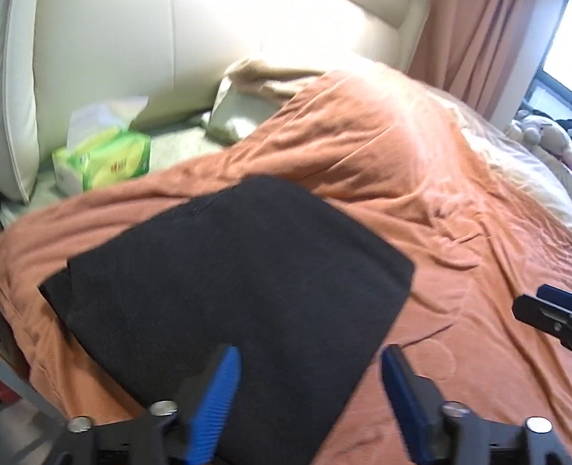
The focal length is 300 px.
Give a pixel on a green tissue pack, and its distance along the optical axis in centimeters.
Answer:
[108, 166], 36.4 centimeters

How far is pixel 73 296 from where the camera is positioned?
198 mm

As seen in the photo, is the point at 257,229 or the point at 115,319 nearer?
the point at 115,319

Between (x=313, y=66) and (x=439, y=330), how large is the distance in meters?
0.492

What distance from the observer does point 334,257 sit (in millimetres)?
300

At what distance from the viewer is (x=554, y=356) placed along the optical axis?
304 mm

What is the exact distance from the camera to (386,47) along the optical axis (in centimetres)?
115.1

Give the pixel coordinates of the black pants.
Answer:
[235, 288]

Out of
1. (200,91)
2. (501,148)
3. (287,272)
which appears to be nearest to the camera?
(287,272)

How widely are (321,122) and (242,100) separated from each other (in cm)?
18.3

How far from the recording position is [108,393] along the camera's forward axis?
171mm

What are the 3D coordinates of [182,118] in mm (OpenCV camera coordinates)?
(-227, -253, 602)

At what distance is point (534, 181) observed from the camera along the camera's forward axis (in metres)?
0.773

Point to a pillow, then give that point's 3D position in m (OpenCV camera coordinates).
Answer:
(235, 121), at (-0.098, -0.215, 0.551)

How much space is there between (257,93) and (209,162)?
0.180m

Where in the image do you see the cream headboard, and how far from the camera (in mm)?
(206, 38), 490 mm

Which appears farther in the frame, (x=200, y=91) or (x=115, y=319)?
(x=200, y=91)

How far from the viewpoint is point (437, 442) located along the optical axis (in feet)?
0.175

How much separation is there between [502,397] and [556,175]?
152.5 cm

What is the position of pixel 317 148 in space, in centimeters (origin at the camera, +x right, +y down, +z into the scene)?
(4.7, -13.1, 45.5)

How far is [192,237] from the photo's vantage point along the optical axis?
28.6cm

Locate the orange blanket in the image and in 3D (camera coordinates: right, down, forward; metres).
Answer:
[476,283], at (0.292, 0.072, 0.393)
